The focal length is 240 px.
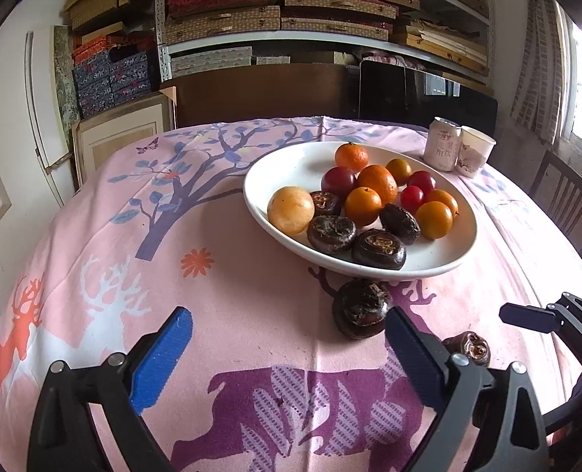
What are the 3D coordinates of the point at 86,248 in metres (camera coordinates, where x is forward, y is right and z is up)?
(0.201, -0.233, -0.012)

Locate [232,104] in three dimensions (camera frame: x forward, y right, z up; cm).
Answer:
(98.3, -27.0, 61.7)

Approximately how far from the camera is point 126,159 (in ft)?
1.323

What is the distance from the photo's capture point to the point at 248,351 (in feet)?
0.472

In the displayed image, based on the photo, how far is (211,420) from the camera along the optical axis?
10.6 centimetres

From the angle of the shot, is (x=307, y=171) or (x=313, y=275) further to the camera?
(x=307, y=171)

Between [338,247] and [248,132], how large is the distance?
1.229ft

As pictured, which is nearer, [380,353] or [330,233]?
[380,353]

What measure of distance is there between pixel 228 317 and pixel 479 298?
22.0 cm

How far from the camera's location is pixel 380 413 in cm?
10.9

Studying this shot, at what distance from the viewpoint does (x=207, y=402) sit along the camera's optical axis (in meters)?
0.115

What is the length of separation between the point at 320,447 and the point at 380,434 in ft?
0.120

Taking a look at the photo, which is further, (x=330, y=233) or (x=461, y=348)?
(x=330, y=233)

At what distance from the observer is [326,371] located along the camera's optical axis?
0.440 feet

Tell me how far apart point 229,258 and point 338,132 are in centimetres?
37.7

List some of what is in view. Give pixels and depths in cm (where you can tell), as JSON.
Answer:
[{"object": "chair", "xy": [566, 205]}, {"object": "pink deer-print cloth", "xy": [252, 377], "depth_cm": 13.0}, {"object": "paper cup", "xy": [476, 150], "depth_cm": 31.2}, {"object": "white oval plate", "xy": [280, 158], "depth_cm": 29.6}, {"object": "drink can", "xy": [444, 144], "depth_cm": 33.2}]

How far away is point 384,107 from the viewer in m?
0.973

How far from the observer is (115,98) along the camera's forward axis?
0.887 m
